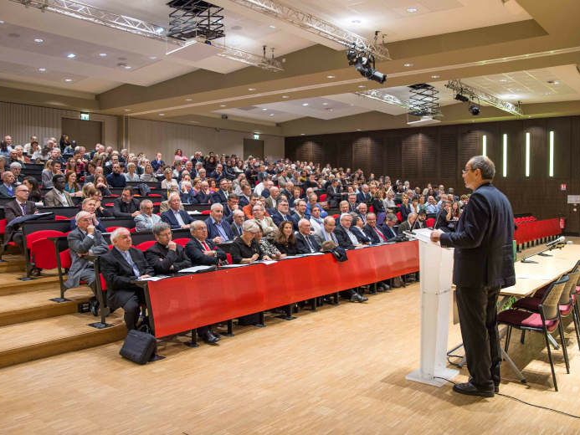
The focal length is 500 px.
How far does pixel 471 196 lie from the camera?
10.6 feet

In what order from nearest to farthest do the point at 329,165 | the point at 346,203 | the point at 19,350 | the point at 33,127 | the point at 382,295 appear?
the point at 19,350 → the point at 382,295 → the point at 346,203 → the point at 33,127 → the point at 329,165

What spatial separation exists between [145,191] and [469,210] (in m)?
6.92

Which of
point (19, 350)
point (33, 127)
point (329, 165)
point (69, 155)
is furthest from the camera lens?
point (329, 165)

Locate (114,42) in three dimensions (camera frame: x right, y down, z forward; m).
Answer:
(-3.30, -3.29, 9.29)

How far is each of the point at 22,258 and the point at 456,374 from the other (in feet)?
16.6

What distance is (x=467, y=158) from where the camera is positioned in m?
17.0

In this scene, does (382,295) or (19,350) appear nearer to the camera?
(19,350)

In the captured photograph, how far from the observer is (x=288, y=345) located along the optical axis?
4.51 metres

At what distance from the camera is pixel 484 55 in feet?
28.7

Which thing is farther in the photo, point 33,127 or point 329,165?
point 329,165

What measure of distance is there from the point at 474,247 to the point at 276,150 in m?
17.8

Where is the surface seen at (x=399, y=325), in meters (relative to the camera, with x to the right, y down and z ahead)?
(1.14, 1.13, 5.24)

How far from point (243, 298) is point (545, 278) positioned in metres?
2.64

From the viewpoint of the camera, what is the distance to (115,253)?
4.42 m

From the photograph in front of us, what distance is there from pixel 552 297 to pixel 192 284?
2.86 m

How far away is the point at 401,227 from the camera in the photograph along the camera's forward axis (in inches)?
326

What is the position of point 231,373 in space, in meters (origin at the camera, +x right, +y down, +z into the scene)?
(-0.45, 1.19, 3.79)

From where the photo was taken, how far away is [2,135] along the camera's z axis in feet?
42.7

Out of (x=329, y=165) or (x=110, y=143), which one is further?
(x=329, y=165)

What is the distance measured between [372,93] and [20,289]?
32.3ft

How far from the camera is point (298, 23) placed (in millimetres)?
7367

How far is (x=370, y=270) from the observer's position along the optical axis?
6.77 m
